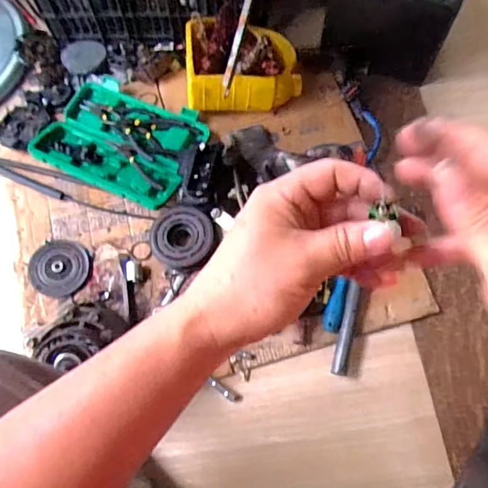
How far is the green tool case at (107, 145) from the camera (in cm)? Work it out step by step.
Edge pixels: (41, 130), (178, 189)
Real size: about 28.9 cm
Size in pixels = sqrt((178 - 41)^2 + (189 - 130)^2) = 149 px
Focal length: about 460 px
Distance from the camera = focal length * real size / size in pixels = 460 * 28.9 / 149 = 89.2 cm
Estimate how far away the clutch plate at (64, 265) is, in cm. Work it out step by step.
Edge pixels: (27, 269), (92, 269)
Real size: about 11.4 cm
Size in pixels = 92 - 27 = 65 px
Distance from the camera = focal length * real size / size in pixels = 460 * 11.4 / 65 = 80.7 cm
